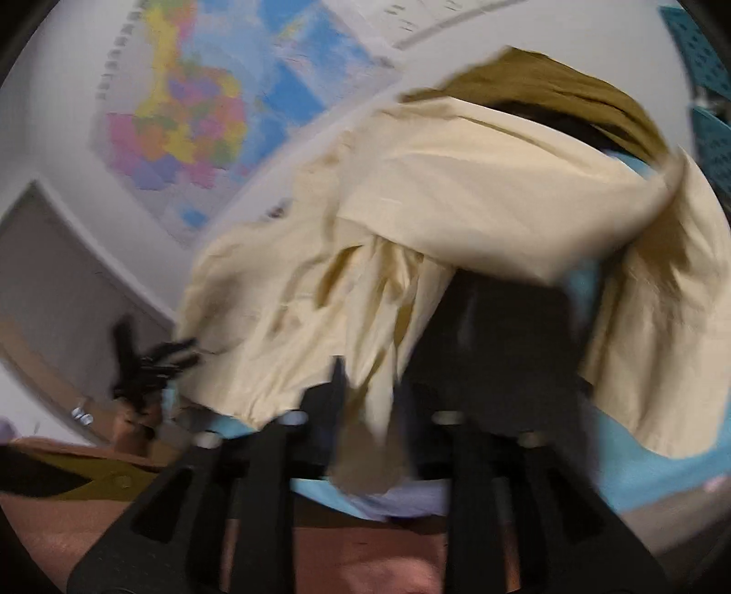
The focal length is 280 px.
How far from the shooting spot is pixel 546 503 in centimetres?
4.4

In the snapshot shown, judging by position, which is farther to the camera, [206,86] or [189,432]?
[206,86]

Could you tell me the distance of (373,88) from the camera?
404 mm

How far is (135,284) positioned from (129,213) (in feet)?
1.948

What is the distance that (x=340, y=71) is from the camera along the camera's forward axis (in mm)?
384

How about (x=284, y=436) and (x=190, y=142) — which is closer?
(x=284, y=436)

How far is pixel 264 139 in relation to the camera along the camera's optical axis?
52.0cm

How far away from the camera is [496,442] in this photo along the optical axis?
70 millimetres

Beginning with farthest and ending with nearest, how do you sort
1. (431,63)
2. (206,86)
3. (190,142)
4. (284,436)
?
(190,142)
(206,86)
(431,63)
(284,436)

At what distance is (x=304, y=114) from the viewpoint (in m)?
0.464

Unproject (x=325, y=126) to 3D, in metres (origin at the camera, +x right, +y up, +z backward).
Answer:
(-0.082, 0.343, -0.482)

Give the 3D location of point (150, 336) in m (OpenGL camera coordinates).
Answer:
(-1.185, -0.204, -1.218)

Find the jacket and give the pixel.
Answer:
(457, 220)

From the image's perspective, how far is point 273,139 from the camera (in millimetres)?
519

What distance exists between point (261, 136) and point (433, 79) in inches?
14.78

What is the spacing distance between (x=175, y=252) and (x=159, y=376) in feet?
2.731

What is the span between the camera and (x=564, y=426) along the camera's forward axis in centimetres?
13.1

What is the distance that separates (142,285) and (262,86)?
4.477 ft

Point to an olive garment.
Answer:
[548, 92]
